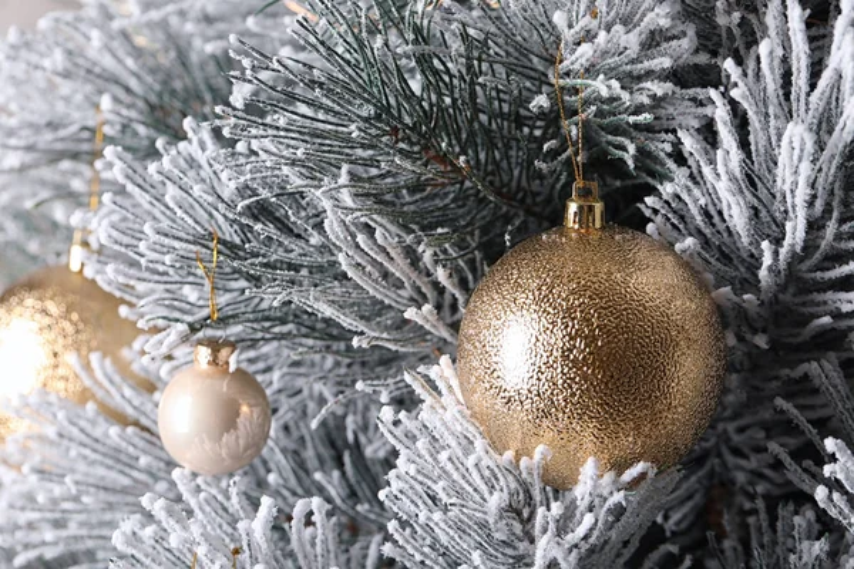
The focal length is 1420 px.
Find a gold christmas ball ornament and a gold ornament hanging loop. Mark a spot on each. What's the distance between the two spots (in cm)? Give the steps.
Gold christmas ball ornament: pixel (591, 347), depth ≈ 37.6 cm
Gold ornament hanging loop: pixel (589, 199), depth ≈ 39.8 cm
Offset across the image ≈ 4.1 cm
Depth offset = 39.8 − 37.6 = 2.2 cm
Total distance = √(offset across the image² + depth offset²) = √(4.1² + 2.2²) = 4.7 cm
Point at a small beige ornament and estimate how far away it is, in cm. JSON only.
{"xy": [214, 404], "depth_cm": 46.1}
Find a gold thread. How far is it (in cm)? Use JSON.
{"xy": [93, 195], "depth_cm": 55.8}
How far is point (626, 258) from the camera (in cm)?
38.4
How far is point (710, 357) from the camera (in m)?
0.390
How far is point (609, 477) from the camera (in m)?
0.388
